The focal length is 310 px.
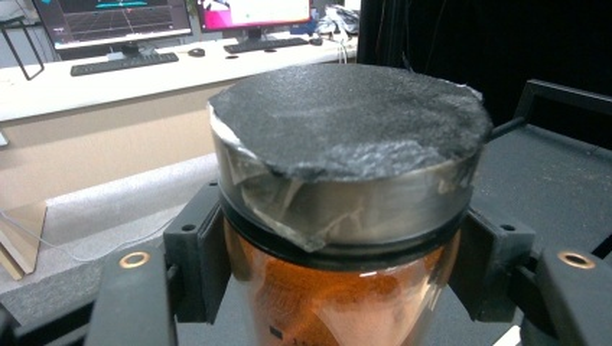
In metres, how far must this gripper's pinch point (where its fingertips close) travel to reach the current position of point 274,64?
1.403

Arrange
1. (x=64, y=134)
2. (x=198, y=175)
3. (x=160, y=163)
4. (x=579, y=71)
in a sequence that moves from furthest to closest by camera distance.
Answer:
(x=198, y=175), (x=160, y=163), (x=64, y=134), (x=579, y=71)

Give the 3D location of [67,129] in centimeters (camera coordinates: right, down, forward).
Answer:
(-87.9, -16.5, 114.4)

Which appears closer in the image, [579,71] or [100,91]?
[579,71]

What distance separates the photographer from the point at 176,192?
6.121 feet

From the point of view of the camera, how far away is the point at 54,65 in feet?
4.862

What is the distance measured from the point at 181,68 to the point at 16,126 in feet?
2.021

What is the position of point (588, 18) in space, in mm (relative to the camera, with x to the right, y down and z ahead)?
(691, -382, 765)

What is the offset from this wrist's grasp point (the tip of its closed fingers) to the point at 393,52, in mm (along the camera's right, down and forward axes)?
(313, -455, 1041)

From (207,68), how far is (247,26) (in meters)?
0.453

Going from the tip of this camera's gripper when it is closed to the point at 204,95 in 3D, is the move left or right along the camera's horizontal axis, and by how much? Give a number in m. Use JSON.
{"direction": "left", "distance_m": 0.460}

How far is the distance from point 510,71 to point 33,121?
1.568 meters

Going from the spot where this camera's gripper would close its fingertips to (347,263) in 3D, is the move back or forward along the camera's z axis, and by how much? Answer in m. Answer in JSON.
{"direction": "back", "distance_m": 0.056}

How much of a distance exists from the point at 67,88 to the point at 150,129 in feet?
1.047

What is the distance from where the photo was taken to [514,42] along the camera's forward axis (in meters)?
0.905

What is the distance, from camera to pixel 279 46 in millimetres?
1609

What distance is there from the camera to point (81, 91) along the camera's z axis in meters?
1.153

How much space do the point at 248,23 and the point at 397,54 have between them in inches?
34.63

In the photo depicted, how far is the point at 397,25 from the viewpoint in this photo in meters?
1.107

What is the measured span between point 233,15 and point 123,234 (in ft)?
4.139

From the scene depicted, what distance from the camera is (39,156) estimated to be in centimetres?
113.7

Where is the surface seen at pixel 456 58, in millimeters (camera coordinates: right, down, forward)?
(514, -394, 1063)

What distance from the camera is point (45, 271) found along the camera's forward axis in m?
1.399

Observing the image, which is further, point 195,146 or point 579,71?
point 195,146

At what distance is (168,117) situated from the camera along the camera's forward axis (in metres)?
1.346

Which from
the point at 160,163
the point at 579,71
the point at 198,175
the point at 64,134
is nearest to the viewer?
the point at 579,71

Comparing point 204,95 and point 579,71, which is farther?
point 204,95
